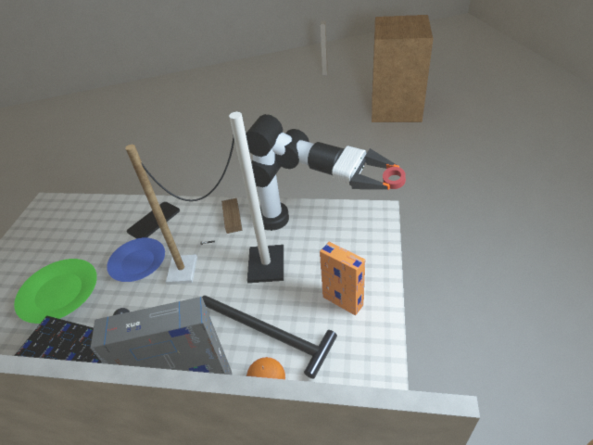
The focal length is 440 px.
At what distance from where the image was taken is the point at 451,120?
273.0 centimetres

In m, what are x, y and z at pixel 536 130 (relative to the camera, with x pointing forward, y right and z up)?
(2.579, 1.414, 0.544)

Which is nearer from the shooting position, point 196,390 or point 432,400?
point 432,400

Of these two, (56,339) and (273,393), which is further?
(56,339)

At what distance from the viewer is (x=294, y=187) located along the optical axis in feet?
7.857

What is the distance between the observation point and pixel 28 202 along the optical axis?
2.505 m

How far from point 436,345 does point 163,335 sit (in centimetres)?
123.5

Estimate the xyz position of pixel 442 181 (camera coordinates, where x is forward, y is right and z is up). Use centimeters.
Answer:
(232.7, 77.8, 22.0)

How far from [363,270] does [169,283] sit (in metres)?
0.518

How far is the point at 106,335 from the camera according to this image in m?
0.722

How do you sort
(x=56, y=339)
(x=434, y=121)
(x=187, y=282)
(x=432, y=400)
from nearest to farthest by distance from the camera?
(x=432, y=400) → (x=56, y=339) → (x=187, y=282) → (x=434, y=121)

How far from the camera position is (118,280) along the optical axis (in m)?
1.151

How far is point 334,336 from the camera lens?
3.190 ft

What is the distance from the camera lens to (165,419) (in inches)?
20.18

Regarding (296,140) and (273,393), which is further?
(296,140)

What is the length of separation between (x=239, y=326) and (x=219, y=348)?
0.640ft

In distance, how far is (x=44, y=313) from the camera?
1.102 meters

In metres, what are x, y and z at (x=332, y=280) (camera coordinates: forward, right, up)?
(0.997, 0.081, -0.132)

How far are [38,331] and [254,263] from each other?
52.2 cm

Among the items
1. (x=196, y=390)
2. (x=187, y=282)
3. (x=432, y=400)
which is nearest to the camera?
(x=432, y=400)

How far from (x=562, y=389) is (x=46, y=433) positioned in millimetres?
1573

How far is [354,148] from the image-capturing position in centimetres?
105.8

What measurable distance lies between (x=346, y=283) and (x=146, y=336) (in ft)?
1.436
